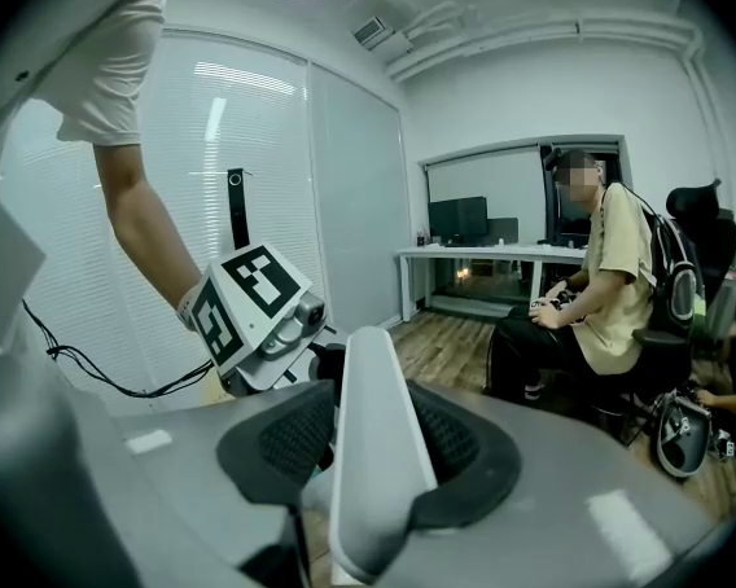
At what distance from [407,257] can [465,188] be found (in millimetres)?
1077

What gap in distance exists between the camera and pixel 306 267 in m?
1.24

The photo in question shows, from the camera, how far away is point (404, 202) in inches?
77.19

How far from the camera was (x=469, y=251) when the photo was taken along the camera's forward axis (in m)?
1.40

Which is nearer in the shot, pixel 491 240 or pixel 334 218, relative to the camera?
pixel 334 218

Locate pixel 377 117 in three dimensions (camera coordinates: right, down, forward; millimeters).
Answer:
(104, -1723, 1517)

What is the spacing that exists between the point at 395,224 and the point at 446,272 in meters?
1.29

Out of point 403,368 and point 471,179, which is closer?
point 403,368

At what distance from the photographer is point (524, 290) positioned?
6.829ft

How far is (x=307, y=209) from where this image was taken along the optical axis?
118.3cm

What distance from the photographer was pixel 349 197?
1419 millimetres

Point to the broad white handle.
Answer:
(375, 452)

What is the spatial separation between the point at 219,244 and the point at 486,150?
246.1cm

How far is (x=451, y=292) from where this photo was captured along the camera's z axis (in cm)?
261.3

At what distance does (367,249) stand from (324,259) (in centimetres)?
44.5

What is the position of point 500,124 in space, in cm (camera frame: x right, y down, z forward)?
(130.3, -162.4, 132.5)

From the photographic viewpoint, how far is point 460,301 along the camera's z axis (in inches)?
90.37

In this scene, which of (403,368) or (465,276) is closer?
(403,368)
